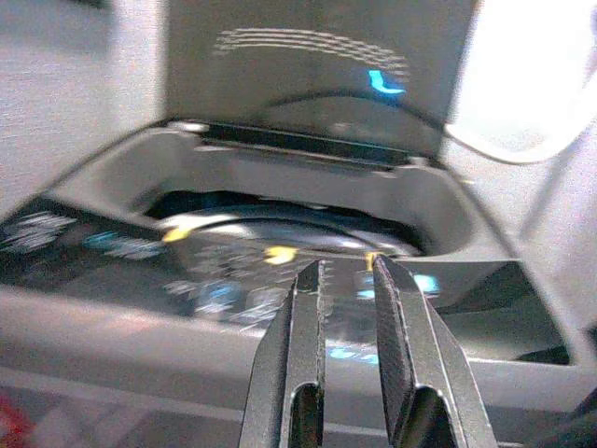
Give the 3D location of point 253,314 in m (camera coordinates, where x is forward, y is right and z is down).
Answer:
(0.256, -0.035, 0.061)

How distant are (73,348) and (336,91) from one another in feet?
1.530

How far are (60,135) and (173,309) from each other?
47.3cm

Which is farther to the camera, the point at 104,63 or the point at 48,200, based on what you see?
the point at 104,63

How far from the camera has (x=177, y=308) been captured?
253 millimetres

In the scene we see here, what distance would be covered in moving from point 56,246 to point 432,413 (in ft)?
0.983

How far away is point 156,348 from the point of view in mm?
240

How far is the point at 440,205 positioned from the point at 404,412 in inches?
18.44

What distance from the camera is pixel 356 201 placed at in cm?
59.0

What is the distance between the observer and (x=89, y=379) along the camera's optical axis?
0.238 metres

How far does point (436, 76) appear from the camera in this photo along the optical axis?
1.769 ft

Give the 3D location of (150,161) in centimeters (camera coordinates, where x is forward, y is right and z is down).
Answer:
(50.2, -20.4, -8.1)

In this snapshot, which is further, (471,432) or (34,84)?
(34,84)

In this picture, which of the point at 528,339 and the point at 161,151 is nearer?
the point at 528,339

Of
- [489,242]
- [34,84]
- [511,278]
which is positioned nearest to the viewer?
[511,278]

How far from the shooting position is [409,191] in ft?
1.815

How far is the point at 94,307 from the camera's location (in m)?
0.246

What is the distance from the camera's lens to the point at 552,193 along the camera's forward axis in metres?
0.772

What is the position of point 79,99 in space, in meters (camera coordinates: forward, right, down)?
(0.612, -0.364, -0.199)

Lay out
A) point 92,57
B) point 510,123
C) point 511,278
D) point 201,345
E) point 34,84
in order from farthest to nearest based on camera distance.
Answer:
1. point 510,123
2. point 92,57
3. point 34,84
4. point 511,278
5. point 201,345

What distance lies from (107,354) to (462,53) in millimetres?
546

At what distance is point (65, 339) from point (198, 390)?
88mm

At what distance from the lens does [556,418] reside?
9.70 inches
